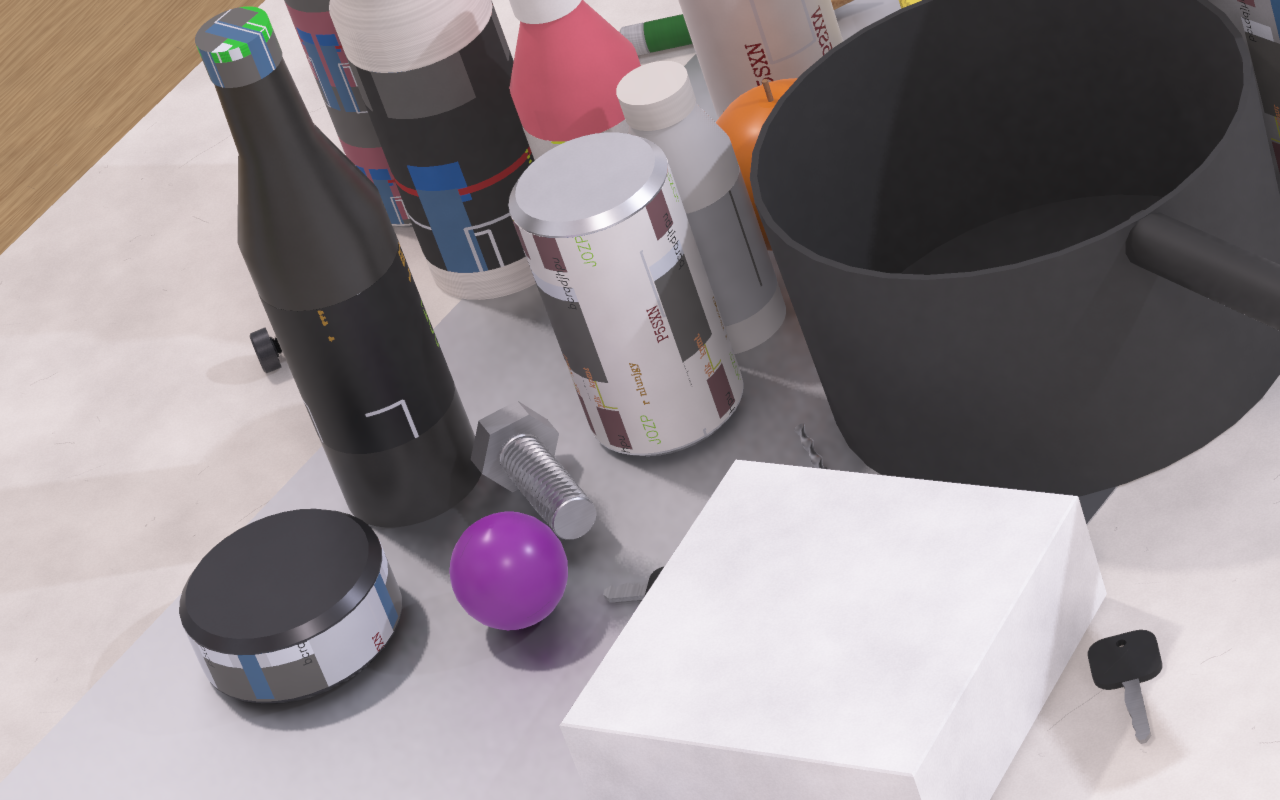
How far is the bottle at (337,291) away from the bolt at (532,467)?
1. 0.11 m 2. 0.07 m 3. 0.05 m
1
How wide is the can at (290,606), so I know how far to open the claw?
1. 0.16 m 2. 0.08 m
2
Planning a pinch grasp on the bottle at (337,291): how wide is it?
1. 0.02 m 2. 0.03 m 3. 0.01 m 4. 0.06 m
4
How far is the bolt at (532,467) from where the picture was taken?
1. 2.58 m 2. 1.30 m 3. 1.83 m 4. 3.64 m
3
